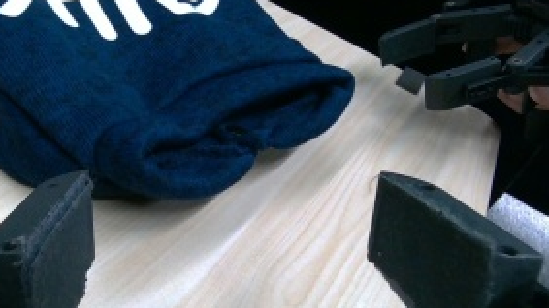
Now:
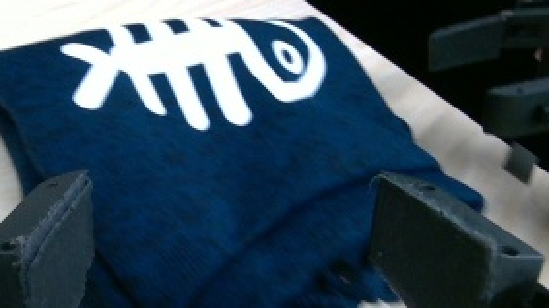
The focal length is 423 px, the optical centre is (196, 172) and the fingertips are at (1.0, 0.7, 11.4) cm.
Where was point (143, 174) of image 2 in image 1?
[59, 57]
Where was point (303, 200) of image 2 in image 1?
[198, 79]
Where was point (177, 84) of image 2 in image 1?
[88, 7]
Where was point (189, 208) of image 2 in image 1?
[101, 84]
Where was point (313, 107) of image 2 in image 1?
[206, 20]
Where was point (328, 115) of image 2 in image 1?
[219, 23]
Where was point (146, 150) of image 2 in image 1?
[62, 43]
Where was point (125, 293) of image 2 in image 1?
[49, 139]
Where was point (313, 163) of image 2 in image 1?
[205, 53]
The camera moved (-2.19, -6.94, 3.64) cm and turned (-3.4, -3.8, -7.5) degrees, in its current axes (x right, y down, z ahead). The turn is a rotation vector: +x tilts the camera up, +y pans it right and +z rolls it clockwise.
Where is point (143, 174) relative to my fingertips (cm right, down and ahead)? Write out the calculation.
Same point in image 1: (59, 57)
Lens distortion: small
Without the rotation = (59, 57) rotated by (3.4, 3.8, 7.5) degrees = (105, 17)
Parallax in y = 17 - 174 = -157 px
Pixels from centre = 17 - 172 = -155 px
Depth = (focal length · move down - pixels from centre · move ahead) / parallax = (423 · (-6.94) - (-155) · 3.64) / (-157) = (-2935.62 - (-564.2)) / (-157) = -2371.42 / (-157) = 15.1 cm
Right of the camera = (x - centre x) · depth / focal length = (143 - 196) · 15.1 / 423 = -1.9 cm
Down from the camera = (y - centre y) · depth / focal length = (174 - 172) · 15.1 / 423 = 0.1 cm
Offset = (right, down, depth) - fingertips = (-1.9, 0.1, 15.1) - (1.0, 0.7, 11.4) = (-2.9, -0.6, 3.7) cm
Would closing now pinch that exact spot? no
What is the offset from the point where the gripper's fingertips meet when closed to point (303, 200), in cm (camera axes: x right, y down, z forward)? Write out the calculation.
Same point in image 1: (198, 79)
Lens distortion: small
Without the rotation = (198, 79) rotated by (3.4, 3.8, 7.5) degrees = (240, 55)
Parallax in y = 55 - 200 = -145 px
Pixels from centre = 55 - 172 = -117 px
Depth = (focal length · move down - pixels from centre · move ahead) / parallax = (423 · (-6.94) - (-117) · 3.64) / (-145) = (-2935.62 - (-425.88)) / (-145) = -2509.74 / (-145) = 17.3 cm
Right of the camera = (x - centre x) · depth / focal length = (303 - 196) · 17.3 / 423 = 4.4 cm
Down from the camera = (y - centre y) · depth / focal length = (200 - 172) · 17.3 / 423 = 1.1 cm
Offset = (right, down, depth) - fingertips = (4.4, 1.1, 17.3) - (1.0, 0.7, 11.4) = (3.4, 0.4, 5.9) cm
Would closing now pinch that exact spot? no
